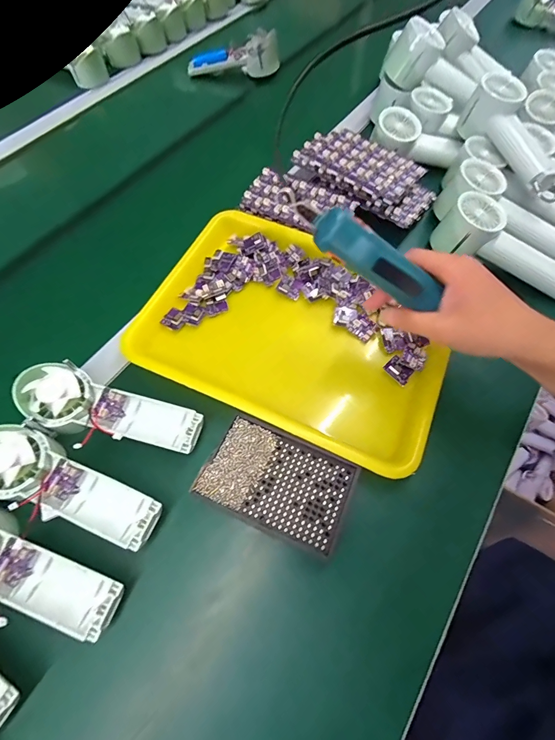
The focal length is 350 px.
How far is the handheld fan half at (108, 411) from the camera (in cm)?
33.7
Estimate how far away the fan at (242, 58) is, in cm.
65.5
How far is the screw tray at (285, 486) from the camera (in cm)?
33.0
